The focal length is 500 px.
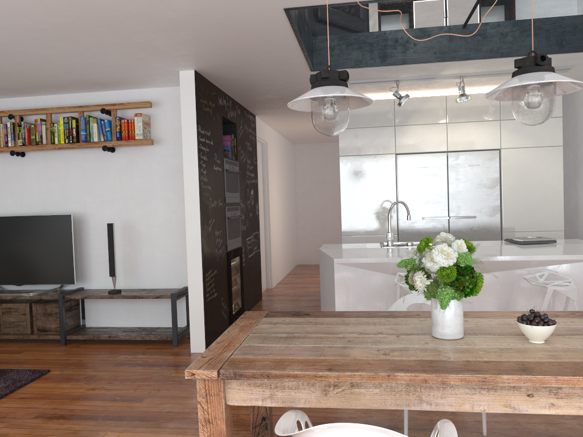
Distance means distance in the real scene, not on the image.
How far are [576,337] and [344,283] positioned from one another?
1999 mm

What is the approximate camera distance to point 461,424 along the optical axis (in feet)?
9.63

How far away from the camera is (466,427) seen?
2.90 m

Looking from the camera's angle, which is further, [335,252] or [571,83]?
[335,252]

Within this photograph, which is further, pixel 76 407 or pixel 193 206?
pixel 193 206

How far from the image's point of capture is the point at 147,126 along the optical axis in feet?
16.4

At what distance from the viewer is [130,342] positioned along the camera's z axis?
4.93m

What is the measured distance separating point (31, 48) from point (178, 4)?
55.8 inches

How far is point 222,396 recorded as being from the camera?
72.4 inches

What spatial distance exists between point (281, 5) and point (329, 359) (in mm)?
2154

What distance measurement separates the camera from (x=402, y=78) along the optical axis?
16.3 feet

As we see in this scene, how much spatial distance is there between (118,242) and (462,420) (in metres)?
3.66

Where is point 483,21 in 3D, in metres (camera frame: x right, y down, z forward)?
(1.64, -1.68, 4.32)

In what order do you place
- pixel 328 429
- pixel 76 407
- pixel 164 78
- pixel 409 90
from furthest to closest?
pixel 409 90 → pixel 164 78 → pixel 76 407 → pixel 328 429

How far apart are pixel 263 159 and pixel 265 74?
304 centimetres

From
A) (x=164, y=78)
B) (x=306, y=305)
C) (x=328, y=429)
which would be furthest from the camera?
(x=306, y=305)

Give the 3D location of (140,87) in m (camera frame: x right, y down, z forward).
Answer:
(-1.50, -1.30, 5.03)

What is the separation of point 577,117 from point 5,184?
6.27m

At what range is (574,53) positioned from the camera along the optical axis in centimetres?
429

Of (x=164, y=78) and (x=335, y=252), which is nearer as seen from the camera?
(x=335, y=252)

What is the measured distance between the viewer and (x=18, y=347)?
4898 mm

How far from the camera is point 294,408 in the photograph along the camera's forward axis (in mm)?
3239

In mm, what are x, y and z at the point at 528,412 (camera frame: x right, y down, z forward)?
(796, 652, 1699)
